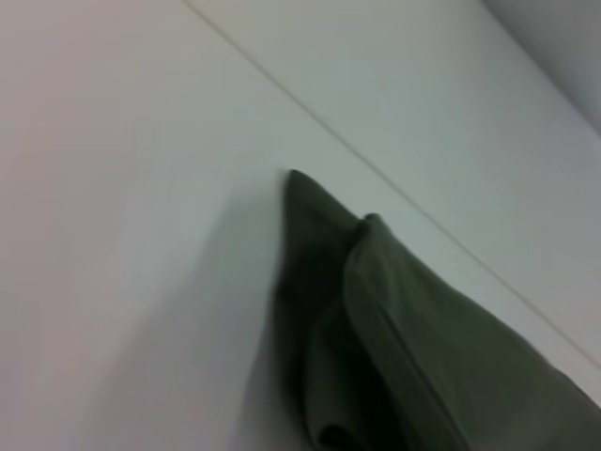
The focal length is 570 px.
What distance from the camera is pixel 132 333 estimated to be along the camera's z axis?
19.5 cm

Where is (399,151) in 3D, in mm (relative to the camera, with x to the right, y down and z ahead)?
(75, -55, 405)

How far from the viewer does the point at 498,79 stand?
66.7cm

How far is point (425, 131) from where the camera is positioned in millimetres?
454

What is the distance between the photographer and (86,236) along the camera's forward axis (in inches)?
7.97

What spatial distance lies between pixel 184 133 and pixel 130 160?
3.8 cm

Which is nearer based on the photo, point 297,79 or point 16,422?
point 16,422

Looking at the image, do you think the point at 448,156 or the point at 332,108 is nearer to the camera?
the point at 332,108

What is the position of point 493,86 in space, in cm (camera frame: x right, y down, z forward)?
(22.1, -15.8, 64.0)

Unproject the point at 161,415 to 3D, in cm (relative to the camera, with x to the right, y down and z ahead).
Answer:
(-4.3, 6.1, 18.7)

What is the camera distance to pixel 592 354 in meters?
0.444

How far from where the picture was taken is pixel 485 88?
24.16 inches

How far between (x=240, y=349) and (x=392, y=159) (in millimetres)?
214

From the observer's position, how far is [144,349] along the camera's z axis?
0.639 feet

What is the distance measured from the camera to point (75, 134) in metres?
0.222

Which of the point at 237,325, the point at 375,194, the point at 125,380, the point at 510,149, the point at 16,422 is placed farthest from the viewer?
the point at 510,149

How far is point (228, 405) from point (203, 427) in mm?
14

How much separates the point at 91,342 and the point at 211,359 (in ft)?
0.148

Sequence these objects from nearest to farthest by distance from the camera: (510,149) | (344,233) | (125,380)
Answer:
(125,380), (344,233), (510,149)

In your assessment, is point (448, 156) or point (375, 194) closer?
point (375, 194)

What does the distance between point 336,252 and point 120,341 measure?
0.123 m

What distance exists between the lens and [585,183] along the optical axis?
0.688m

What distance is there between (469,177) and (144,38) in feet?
0.942
